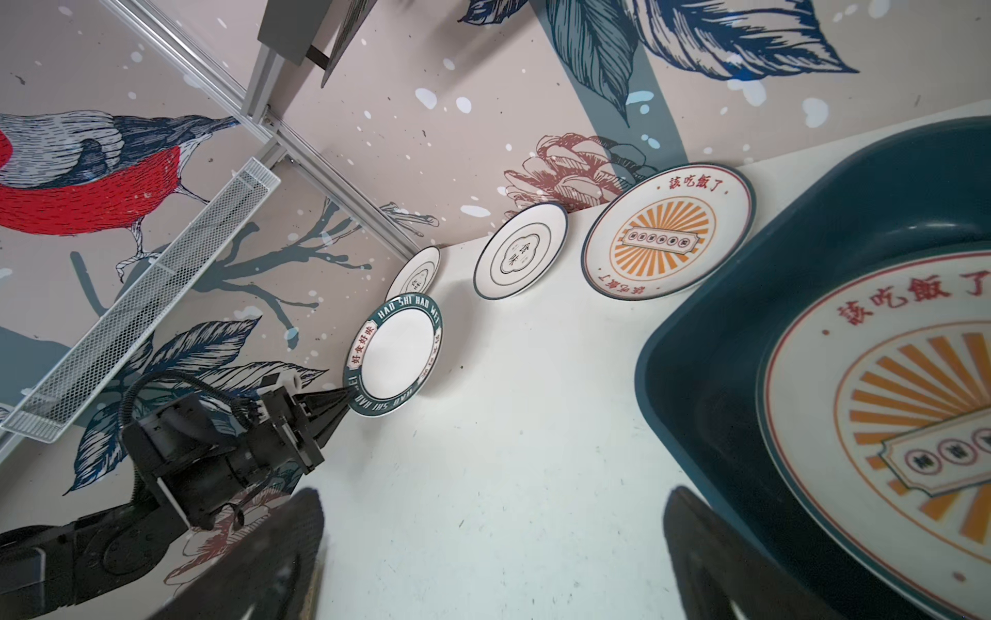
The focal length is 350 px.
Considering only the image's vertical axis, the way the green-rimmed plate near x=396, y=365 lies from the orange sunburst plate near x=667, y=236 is down.
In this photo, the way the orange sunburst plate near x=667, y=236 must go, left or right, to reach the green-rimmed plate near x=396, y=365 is left.
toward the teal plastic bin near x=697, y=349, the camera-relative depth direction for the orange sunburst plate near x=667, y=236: closer
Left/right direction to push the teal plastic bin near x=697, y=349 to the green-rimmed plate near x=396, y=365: left.
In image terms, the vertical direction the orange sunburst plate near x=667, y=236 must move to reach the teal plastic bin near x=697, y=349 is down.
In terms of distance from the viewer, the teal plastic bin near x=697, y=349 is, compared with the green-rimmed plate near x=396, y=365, closer.
